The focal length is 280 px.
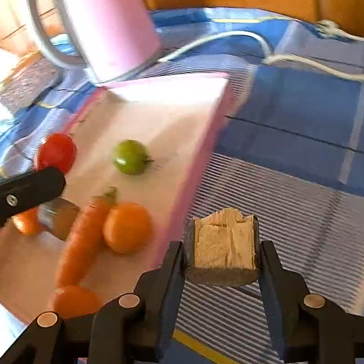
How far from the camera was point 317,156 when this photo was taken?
0.220 meters

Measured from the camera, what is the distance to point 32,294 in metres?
0.206

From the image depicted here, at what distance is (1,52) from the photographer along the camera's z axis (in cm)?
47.1

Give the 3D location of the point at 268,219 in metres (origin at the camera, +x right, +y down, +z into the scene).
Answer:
(0.063, 0.028, 0.196)

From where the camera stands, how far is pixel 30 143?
0.408 metres

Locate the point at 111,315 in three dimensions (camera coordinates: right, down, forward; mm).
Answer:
(-22, 39, 73)

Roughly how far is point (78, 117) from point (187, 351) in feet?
0.973

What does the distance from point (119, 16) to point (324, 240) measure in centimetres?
39.9

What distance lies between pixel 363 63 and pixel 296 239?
0.264m

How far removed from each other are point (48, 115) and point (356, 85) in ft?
1.589

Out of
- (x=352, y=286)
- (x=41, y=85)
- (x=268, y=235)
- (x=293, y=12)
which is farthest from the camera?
(x=41, y=85)

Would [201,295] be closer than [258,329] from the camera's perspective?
No

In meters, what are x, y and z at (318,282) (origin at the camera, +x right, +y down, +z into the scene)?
(0.086, 0.066, 0.153)

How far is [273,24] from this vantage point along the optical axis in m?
0.385

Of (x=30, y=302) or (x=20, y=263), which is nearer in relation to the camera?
(x=30, y=302)

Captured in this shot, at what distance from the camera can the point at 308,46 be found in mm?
341

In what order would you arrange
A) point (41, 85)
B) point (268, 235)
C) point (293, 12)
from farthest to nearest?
1. point (41, 85)
2. point (293, 12)
3. point (268, 235)

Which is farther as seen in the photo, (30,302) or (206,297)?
(30,302)

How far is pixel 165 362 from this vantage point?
148 mm

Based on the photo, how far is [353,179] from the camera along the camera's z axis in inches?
7.66

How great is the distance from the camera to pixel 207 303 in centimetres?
16.8

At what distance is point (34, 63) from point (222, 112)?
1.596 ft

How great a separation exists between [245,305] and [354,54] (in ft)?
1.128
